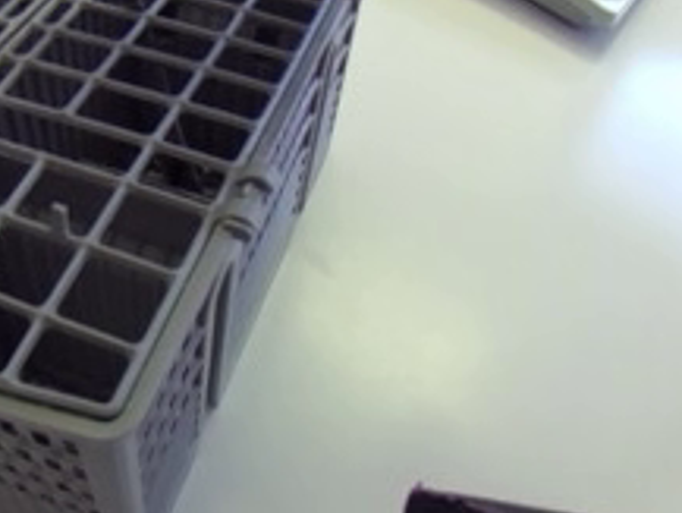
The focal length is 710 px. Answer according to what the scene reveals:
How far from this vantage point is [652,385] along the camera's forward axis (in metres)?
0.286

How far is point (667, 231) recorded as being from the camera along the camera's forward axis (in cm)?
34.9

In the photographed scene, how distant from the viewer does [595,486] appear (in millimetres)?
252

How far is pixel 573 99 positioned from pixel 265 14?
267mm

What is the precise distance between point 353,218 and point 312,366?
0.076 meters

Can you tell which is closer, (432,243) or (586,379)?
(586,379)

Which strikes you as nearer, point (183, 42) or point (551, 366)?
point (183, 42)

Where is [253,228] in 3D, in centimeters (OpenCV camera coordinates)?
(-1.8, -0.6, 14.7)

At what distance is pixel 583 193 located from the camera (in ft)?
1.148

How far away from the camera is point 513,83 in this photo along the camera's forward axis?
397 millimetres

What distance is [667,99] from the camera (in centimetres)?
43.1

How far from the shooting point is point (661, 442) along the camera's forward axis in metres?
0.270

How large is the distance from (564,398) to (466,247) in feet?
0.256

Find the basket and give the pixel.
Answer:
(20, 225)

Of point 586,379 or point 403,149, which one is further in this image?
point 403,149

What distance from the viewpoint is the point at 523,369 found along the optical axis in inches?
10.91

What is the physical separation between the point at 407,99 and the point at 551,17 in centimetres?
16.8

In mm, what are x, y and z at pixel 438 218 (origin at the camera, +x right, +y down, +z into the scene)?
(44, -17, 318)
